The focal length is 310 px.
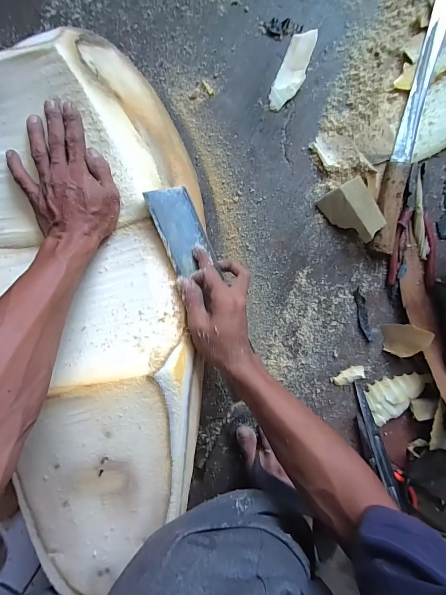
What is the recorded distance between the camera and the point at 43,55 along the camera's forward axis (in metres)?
0.353

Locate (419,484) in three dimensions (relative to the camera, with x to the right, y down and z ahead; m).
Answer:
(0.332, 0.315, 0.527)

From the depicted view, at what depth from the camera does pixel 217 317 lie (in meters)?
0.365

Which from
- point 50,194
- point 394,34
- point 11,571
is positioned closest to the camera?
point 50,194

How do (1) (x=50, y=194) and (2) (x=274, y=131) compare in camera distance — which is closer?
(1) (x=50, y=194)

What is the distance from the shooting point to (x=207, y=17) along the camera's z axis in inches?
19.22

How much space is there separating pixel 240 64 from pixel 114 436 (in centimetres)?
58.3

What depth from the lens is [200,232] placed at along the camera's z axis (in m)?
0.437

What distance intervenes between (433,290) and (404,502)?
0.351 metres

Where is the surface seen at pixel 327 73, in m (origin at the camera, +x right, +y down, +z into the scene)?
(0.169, -0.363, 0.482)

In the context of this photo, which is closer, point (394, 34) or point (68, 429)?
point (68, 429)

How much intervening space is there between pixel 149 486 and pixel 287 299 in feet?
1.074

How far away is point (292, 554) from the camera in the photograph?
1.008ft

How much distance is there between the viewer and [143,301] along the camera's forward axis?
1.298 ft

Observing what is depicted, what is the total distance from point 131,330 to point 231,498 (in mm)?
239

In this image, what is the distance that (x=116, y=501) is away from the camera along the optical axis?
1.255ft

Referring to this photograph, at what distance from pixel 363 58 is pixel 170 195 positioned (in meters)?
0.389

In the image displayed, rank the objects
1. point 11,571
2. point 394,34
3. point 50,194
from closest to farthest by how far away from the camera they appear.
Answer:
1. point 50,194
2. point 394,34
3. point 11,571

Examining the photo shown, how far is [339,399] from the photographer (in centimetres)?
52.6

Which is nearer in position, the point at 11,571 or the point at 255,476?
the point at 255,476

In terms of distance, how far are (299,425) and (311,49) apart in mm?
557

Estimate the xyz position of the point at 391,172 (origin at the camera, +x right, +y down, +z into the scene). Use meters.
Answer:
(0.262, -0.195, 0.467)

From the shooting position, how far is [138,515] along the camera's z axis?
0.381 meters
